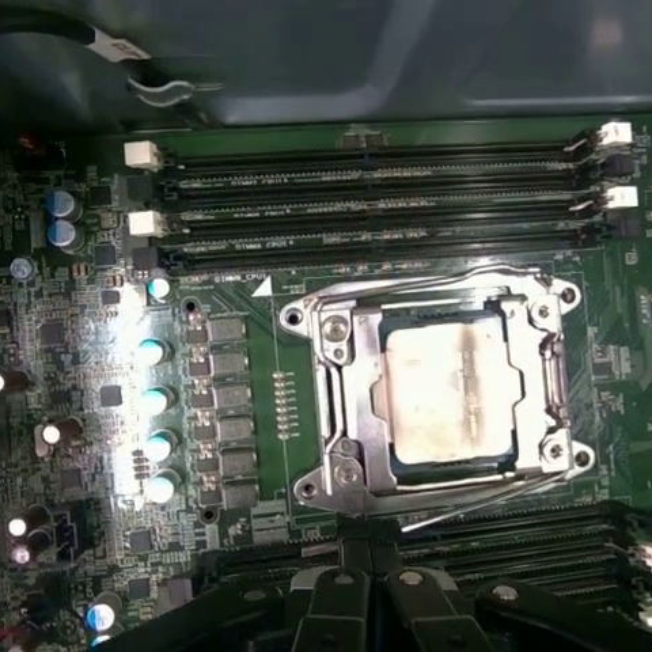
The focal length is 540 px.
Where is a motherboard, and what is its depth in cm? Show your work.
Pixel: (480, 333)
Opposite edges: (334, 125), (334, 557)
Apparent size = 557 - 125 = 432 px
Actual size ≈ 14.1 cm
Distance from the camera = focal length × actual size / apparent size = 540 × 14.1 / 432 = 17.6 cm
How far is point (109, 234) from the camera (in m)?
0.172
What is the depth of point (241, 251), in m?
0.174
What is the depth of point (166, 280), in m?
0.168
